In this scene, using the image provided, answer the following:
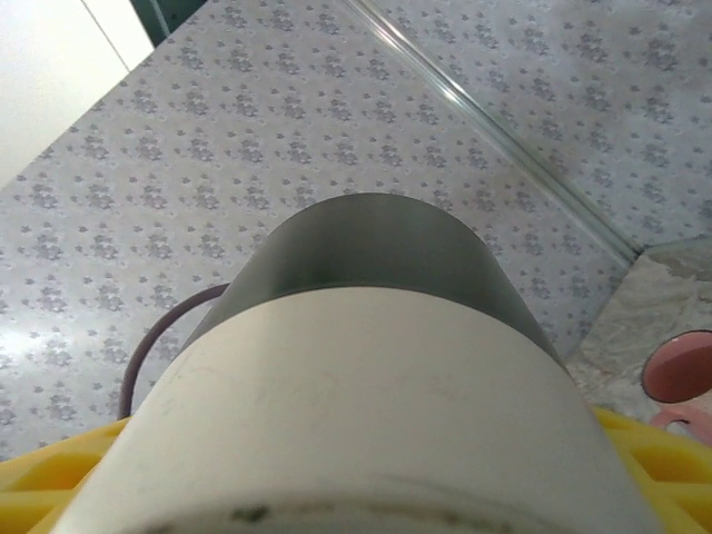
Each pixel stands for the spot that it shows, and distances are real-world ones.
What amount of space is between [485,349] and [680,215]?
0.85 metres

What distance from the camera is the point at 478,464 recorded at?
4.9 centimetres

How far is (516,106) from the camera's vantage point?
78.8 centimetres

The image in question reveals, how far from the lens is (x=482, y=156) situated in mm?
857

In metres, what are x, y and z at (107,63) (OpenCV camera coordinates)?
(-1.424, -1.159, 2.447)

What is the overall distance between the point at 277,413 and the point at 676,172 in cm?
81.5

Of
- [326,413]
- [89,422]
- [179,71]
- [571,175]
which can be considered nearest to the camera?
[326,413]

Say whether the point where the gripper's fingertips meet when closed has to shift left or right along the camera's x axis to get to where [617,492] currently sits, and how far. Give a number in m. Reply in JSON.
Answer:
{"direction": "right", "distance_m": 0.032}

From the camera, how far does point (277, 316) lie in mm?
69

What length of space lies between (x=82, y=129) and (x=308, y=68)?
0.41 m

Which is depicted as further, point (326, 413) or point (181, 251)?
point (181, 251)

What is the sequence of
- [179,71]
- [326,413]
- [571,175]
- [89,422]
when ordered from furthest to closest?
1. [571,175]
2. [179,71]
3. [89,422]
4. [326,413]

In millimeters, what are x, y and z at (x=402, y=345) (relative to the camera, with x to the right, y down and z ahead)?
(6, 11, 62)

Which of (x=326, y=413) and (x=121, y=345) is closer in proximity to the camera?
(x=326, y=413)

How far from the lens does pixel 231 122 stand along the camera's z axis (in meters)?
0.78

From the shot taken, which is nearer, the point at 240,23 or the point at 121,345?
the point at 121,345

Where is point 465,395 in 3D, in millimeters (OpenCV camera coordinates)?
(14, 17, 57)

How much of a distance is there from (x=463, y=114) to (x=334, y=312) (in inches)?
34.38

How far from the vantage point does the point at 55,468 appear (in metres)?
0.07

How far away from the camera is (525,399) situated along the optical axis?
0.197 ft

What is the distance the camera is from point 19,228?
70.2 cm

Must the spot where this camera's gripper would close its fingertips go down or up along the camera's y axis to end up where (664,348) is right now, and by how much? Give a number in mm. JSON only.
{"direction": "down", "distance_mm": 49}

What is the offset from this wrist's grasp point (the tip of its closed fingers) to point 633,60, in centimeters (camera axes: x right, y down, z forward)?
(37.0, -31.4, 48.5)

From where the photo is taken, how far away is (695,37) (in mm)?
509

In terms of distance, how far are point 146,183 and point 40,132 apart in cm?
208.9

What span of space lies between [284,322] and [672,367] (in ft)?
1.69

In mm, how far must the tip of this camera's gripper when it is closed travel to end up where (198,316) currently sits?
696
